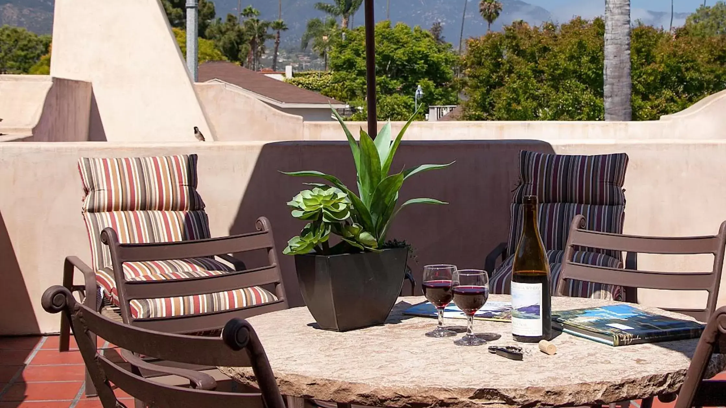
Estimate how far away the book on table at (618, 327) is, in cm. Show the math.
Edges: (552, 324), (704, 324)
Actual size ≈ 39.3 cm
Apparent size = 704 - 552 = 152 px
Focal length ≈ 920 px
Distance from the camera = focal length * actual size / apparent size = 920 * 39.3 / 152 = 237.9 cm
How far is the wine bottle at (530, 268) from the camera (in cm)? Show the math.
Edges: (531, 195), (530, 342)
Actual size ≈ 36.5 cm
Apparent size = sqrt((531 - 530)^2 + (342 - 195)^2) = 147 px
Distance from the camera = focal length * actual size / apparent size = 920 * 36.5 / 147 = 228.4 cm
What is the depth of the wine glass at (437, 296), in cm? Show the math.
Edges: (439, 264), (439, 337)
Actual size ≈ 18.7 cm
Apparent size = 337 - 264 = 73 px
Distance from the camera = focal length * actual size / apparent size = 920 * 18.7 / 73 = 235.7 cm
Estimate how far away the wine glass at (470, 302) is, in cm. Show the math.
Edges: (470, 269), (470, 346)
Actual size ≈ 19.1 cm
Apparent size = 346 - 269 = 77 px
Distance from the camera = focal length * actual size / apparent size = 920 * 19.1 / 77 = 228.2 cm
